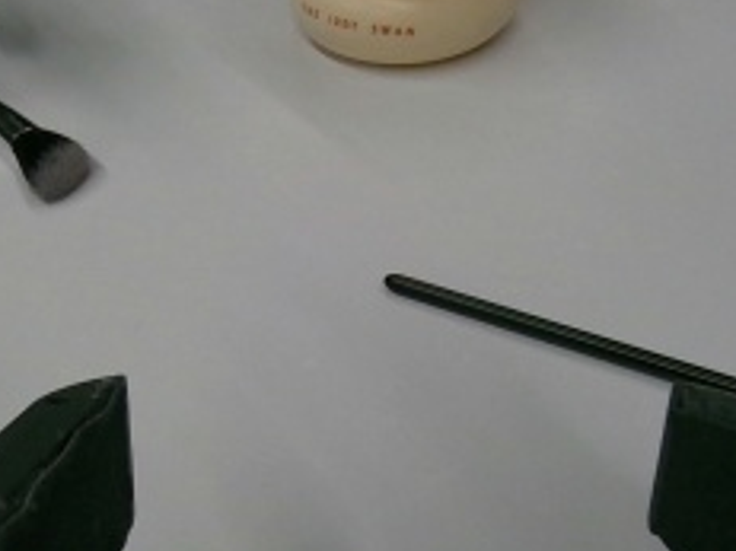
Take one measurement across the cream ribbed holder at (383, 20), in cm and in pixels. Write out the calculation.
Actual size ≈ 8.7 cm
Opposite edges: (301, 22), (508, 22)
Size in pixels = 508 - 301 = 207 px
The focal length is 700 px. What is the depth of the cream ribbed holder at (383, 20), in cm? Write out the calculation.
Depth = focal length · actual size / size in pixels = 700 · 8.7 / 207 = 29.4 cm
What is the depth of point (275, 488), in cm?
18.2
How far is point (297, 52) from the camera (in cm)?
31.5
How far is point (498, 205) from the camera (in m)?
0.239
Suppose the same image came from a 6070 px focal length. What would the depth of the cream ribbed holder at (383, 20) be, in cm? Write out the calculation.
Depth = focal length · actual size / size in pixels = 6070 · 8.7 / 207 = 255.1 cm
